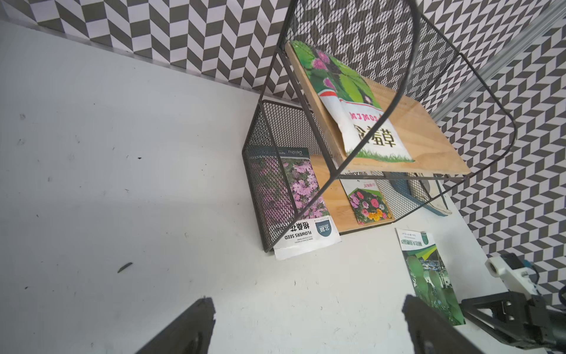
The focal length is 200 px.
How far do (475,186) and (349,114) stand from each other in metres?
0.719

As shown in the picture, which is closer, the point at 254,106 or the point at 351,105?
the point at 351,105

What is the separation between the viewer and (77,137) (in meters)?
0.220

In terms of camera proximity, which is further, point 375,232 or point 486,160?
point 486,160

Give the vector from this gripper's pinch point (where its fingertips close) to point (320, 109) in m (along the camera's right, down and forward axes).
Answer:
(0.021, -0.113, 0.075)

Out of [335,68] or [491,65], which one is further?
[491,65]

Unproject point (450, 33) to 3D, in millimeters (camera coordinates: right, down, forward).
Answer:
(374, -352, 485)

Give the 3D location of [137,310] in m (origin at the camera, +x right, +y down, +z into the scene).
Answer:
(-0.141, 0.102, 0.174)

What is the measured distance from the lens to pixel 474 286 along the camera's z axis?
472 mm

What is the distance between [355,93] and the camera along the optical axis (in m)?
0.210

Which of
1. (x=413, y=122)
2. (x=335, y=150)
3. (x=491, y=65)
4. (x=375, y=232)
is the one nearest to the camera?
(x=335, y=150)

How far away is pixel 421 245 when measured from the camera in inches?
17.69

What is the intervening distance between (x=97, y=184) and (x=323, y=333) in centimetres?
29.9

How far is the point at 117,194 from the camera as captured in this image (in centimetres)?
21.2

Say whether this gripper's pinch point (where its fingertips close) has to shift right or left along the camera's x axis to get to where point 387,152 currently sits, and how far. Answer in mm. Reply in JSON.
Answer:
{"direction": "right", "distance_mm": 86}

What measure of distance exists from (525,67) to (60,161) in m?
0.991

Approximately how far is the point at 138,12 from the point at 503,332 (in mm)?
750

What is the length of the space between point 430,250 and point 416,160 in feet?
1.088

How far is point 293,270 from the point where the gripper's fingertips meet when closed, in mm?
179

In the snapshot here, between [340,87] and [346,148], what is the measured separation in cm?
8.4

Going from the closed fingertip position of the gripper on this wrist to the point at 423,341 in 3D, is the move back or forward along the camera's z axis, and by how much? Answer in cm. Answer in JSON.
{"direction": "back", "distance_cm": 2.2}

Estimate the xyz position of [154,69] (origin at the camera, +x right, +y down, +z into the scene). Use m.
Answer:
(-0.229, -0.178, 0.320)

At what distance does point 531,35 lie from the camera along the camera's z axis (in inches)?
20.61

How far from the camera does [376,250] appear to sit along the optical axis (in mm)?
373

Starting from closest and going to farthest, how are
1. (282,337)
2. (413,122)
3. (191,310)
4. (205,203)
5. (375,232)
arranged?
(191,310) → (282,337) → (205,203) → (413,122) → (375,232)

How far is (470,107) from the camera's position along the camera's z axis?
67.3 cm

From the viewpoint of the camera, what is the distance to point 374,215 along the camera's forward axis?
0.395 metres
